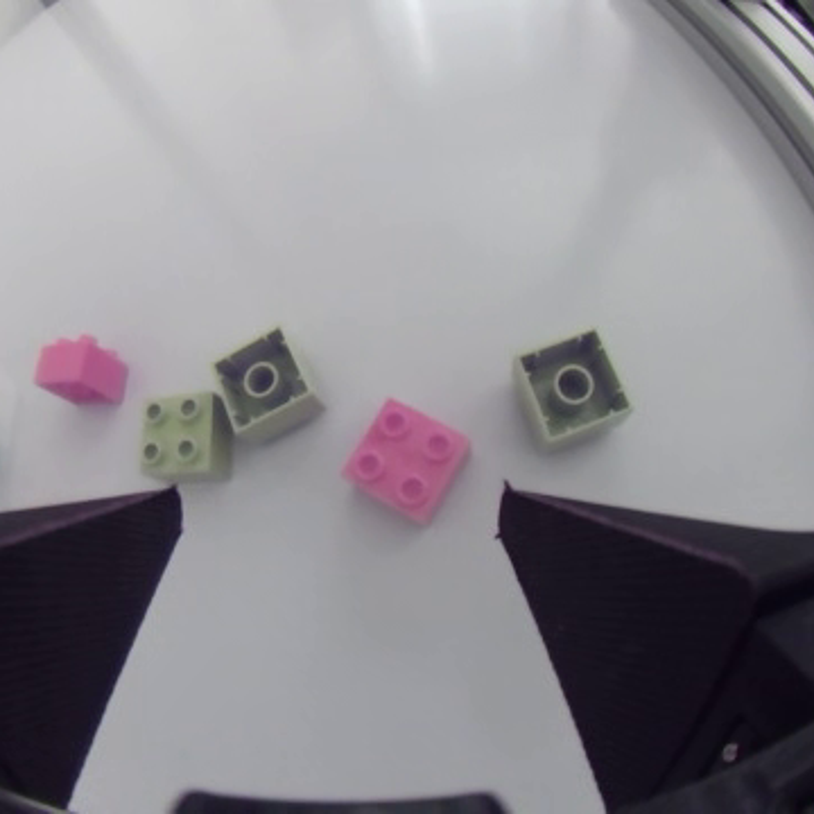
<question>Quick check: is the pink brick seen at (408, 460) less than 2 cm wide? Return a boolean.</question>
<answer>False</answer>
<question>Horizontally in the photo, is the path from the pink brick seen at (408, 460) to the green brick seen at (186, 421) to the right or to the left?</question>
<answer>Left.</answer>
